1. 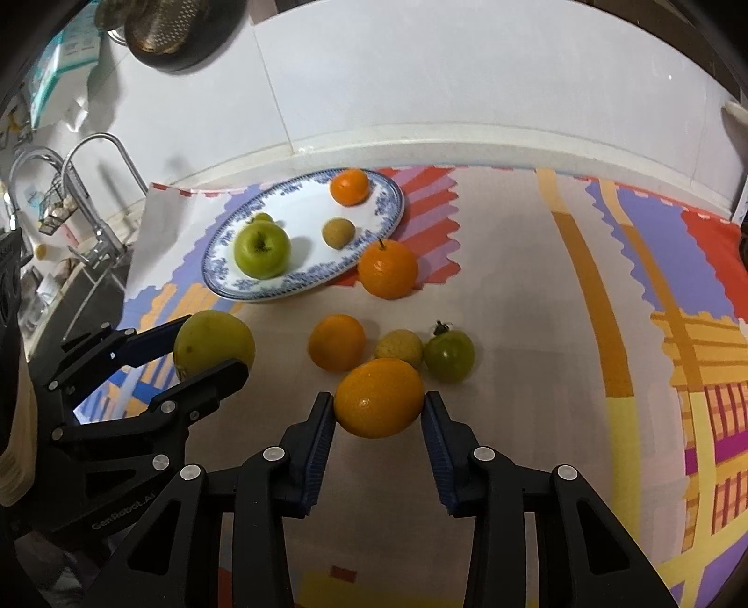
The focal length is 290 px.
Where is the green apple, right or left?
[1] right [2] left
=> [2]
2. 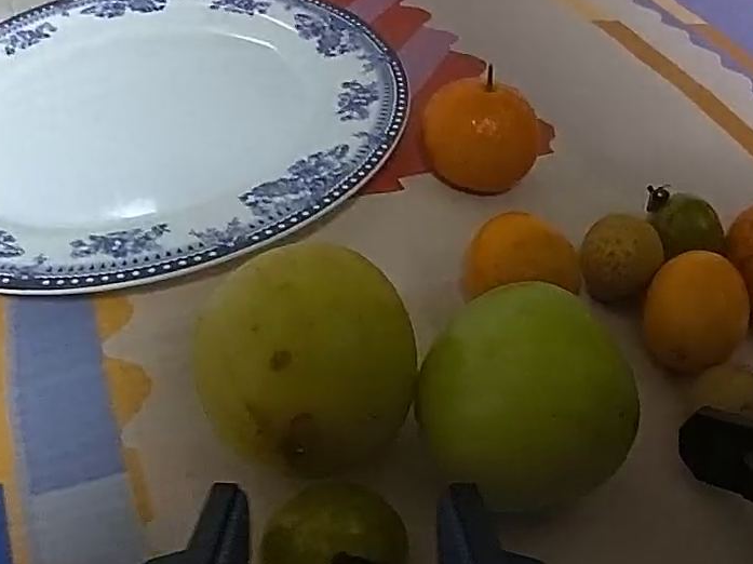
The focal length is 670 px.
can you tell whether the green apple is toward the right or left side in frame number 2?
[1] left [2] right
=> [2]
